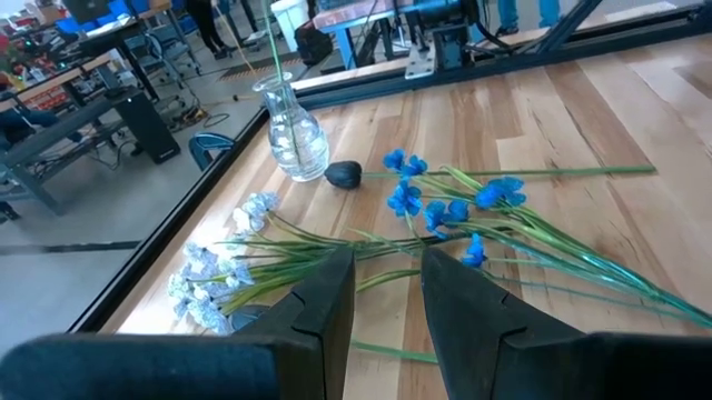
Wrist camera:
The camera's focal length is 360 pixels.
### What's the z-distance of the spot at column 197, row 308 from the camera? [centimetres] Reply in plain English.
I'd say 30.6 centimeters.

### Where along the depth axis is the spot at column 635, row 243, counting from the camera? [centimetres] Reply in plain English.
About 27.7 centimeters.

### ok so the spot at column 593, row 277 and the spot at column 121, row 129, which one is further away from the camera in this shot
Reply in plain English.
The spot at column 121, row 129 lies farther out.

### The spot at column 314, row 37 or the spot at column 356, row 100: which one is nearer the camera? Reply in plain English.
Should be the spot at column 356, row 100.

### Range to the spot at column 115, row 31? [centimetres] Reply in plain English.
The camera is 359.0 centimeters from the spot at column 115, row 31.

